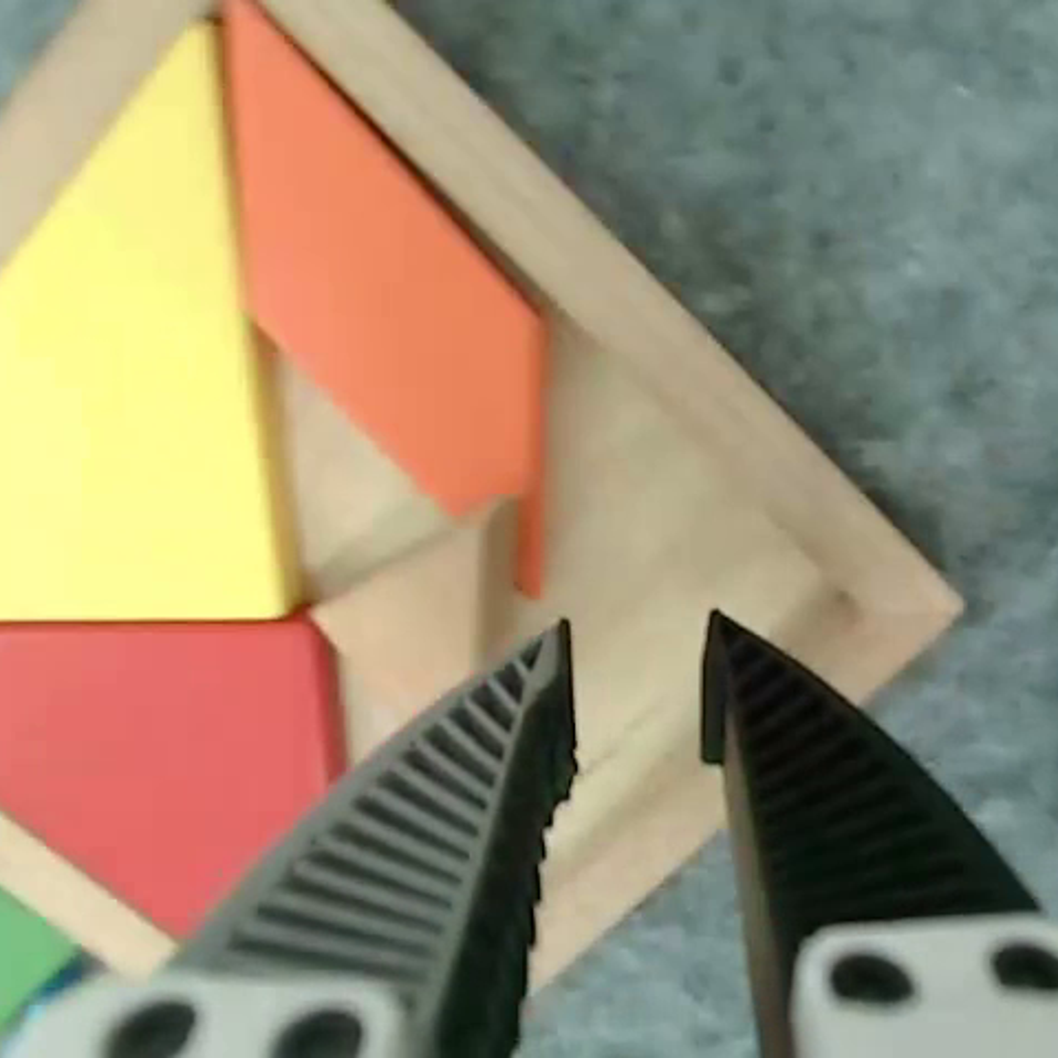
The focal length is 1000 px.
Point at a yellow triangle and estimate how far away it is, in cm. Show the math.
Pixel: (124, 468)
Endpoints: (135, 95), (135, 618)
Size in the image = 618 - 95 = 523 px
Actual size ≈ 6.1 cm
Distance from the camera = focal length · actual size / size in the image = 1000 · 6.1 / 523 = 11.7 cm
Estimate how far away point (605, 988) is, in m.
0.15
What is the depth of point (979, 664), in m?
0.14
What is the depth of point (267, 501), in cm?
12.2
